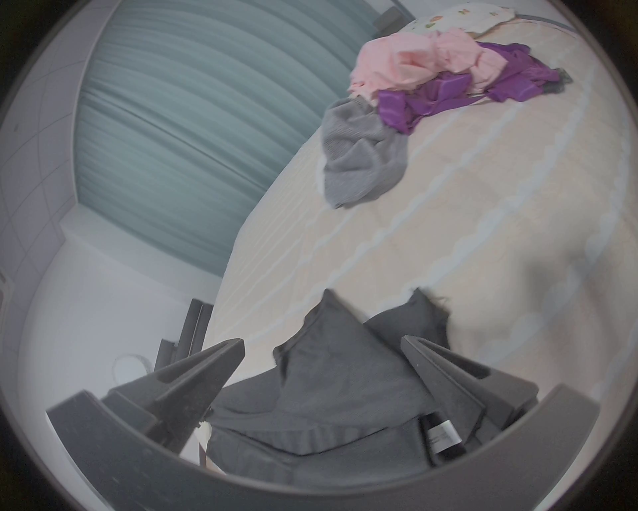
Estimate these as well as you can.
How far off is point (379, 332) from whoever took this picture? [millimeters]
138 mm
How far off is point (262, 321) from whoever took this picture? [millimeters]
340 mm
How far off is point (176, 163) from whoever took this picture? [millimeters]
1195 mm
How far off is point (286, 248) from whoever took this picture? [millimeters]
398 mm
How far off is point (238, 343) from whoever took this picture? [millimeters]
81 mm
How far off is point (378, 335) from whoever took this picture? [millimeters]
140 mm
